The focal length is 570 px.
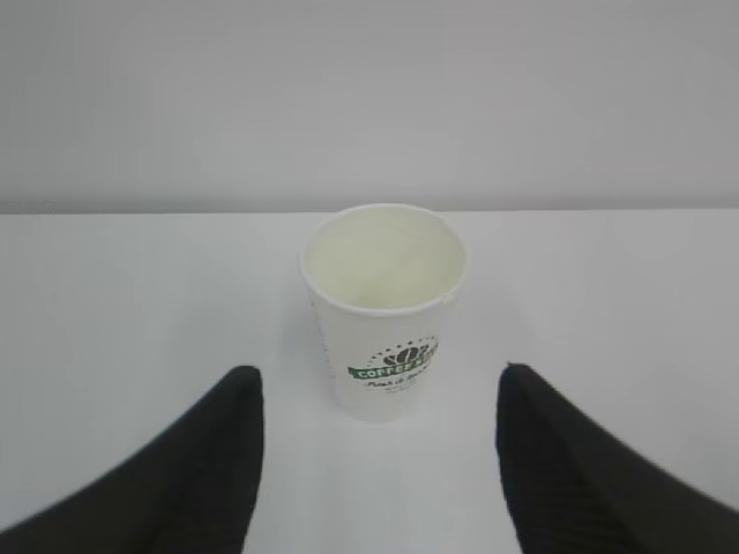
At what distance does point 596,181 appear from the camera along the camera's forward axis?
0.53m

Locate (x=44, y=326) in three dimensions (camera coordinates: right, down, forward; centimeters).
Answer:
(-22.5, 4.7, 39.7)

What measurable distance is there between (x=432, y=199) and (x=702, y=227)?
23.7 centimetres

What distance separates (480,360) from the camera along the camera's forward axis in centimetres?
38.6

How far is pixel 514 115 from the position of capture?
18.87 inches

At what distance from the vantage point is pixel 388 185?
1.715 ft

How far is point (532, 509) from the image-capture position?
0.10 meters

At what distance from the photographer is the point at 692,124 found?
0.49 m

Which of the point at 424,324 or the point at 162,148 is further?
the point at 162,148

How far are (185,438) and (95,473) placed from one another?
0.28 m

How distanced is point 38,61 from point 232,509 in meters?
0.44

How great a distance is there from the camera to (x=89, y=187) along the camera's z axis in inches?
20.00

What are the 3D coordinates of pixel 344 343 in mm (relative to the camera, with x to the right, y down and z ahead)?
(-13, 43, 287)

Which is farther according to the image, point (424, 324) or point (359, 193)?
point (359, 193)

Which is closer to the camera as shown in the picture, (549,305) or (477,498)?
(477,498)

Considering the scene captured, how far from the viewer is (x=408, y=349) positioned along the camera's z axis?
0.29m

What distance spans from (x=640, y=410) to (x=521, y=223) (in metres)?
0.19

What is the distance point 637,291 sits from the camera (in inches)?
17.35

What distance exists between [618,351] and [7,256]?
463mm

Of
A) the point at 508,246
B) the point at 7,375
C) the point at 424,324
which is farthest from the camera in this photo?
the point at 508,246

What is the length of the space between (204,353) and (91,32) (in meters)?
0.25

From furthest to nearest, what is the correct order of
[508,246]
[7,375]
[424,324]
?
[508,246] → [7,375] → [424,324]

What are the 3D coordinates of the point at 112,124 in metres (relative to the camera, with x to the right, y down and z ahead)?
(-0.209, -0.109, 0.467)
